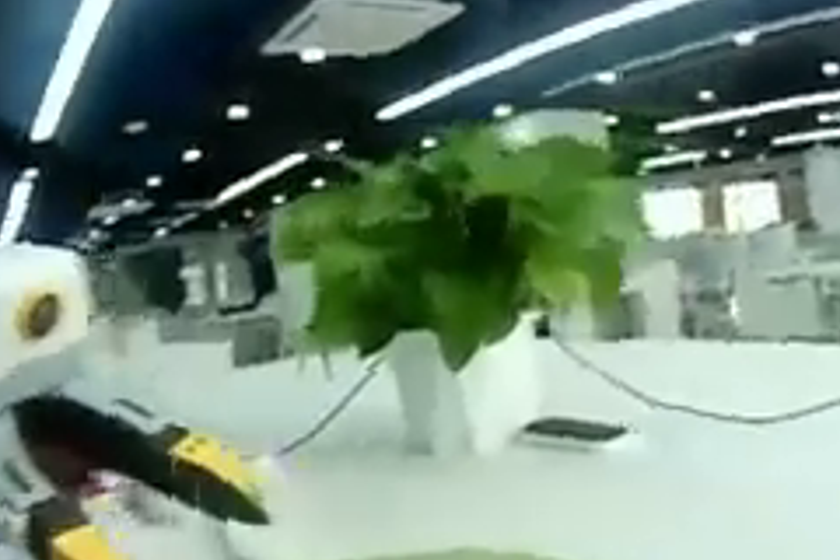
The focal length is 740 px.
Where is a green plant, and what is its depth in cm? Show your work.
Location: (453, 239)
Endpoints: (316, 305), (632, 183)
Size in the image = sqrt((632 - 316)**2 + (305 - 183)**2) = 339 px
Real size ~ 32.4 cm
Depth = focal length * real size / size in the image = 740 * 32.4 / 339 = 70.7 cm
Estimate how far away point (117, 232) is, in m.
5.485
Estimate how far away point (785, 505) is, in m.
0.479
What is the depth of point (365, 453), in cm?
81.5
